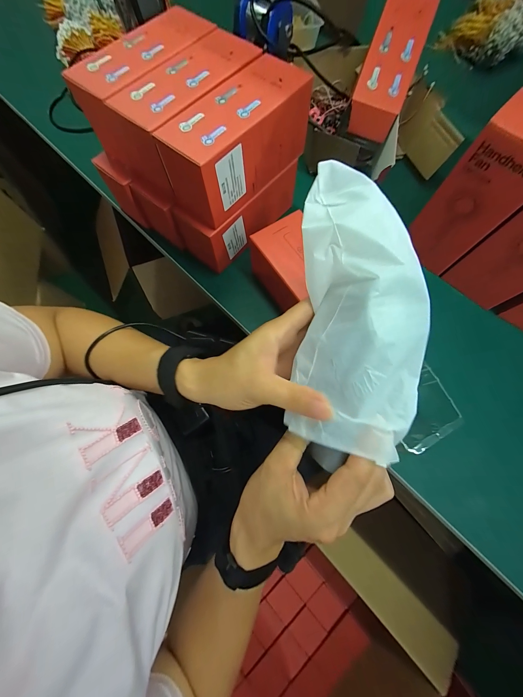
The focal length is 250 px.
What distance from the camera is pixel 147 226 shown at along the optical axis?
42.3 cm

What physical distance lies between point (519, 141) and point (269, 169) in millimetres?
256

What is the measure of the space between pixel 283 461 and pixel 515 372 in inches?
21.45

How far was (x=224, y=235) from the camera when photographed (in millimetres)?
350

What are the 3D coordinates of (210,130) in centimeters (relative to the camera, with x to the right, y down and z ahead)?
(-5.3, -22.7, 26.5)

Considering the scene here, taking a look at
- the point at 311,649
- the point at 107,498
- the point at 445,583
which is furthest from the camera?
the point at 311,649

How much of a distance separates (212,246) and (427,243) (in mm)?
317

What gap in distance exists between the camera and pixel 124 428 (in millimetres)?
218

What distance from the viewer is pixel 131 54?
11.92 inches

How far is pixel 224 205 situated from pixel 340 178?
0.536 feet

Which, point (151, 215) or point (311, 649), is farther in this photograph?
point (311, 649)

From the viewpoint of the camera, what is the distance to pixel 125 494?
201 millimetres

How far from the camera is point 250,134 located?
271 mm

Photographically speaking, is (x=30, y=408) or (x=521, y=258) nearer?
(x=30, y=408)

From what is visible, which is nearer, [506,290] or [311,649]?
[506,290]

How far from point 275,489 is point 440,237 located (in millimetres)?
396

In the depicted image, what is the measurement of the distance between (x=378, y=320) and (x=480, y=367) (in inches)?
19.97

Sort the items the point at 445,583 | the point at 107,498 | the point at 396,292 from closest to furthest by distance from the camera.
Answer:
the point at 396,292
the point at 107,498
the point at 445,583

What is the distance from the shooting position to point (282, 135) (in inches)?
12.28

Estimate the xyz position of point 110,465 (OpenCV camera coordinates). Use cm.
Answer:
(-11.9, 9.2, 20.0)

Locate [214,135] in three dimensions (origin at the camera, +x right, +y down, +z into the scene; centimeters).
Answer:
(-4.9, -22.0, 26.3)

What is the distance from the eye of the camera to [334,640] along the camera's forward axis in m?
0.68

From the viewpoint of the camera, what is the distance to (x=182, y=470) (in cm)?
35.6
